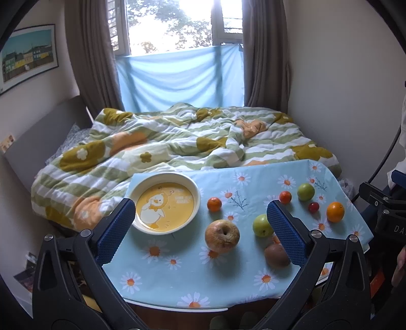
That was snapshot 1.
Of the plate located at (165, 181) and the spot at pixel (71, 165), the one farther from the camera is the spot at pixel (71, 165).
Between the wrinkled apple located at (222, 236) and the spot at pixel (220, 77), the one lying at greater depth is the spot at pixel (220, 77).
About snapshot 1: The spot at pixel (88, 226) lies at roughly 55 cm from the camera.
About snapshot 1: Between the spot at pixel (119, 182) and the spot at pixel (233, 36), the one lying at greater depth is the spot at pixel (233, 36).
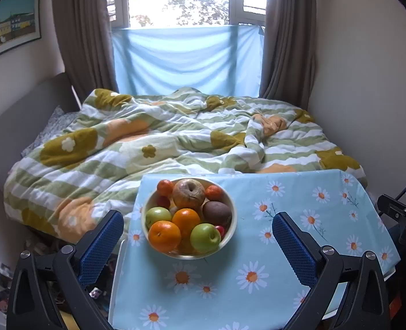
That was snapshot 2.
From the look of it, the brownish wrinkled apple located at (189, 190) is 36 cm from the camera.
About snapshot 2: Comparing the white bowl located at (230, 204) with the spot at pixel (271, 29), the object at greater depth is the spot at pixel (271, 29).
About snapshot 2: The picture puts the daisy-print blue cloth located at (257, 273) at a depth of 29 cm.
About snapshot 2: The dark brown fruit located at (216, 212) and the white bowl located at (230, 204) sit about 4 cm from each other.
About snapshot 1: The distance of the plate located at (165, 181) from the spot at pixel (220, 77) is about 136 cm.
